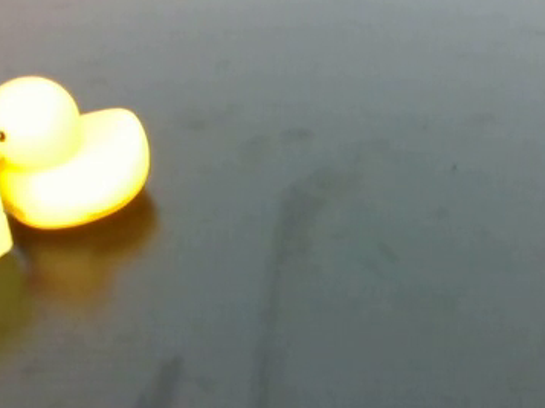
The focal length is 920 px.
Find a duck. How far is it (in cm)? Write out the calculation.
Pixel: (60, 150)
Edges: (34, 77), (96, 219)
Span in the image = √((96 - 34)² + (219 - 77)²) = 155 px
True span ≈ 5.6 cm
Depth = focal length × true span / span in the image = 920 × 5.6 / 155 = 33.2 cm
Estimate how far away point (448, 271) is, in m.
0.354
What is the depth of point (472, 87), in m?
0.453
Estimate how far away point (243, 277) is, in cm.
34.2
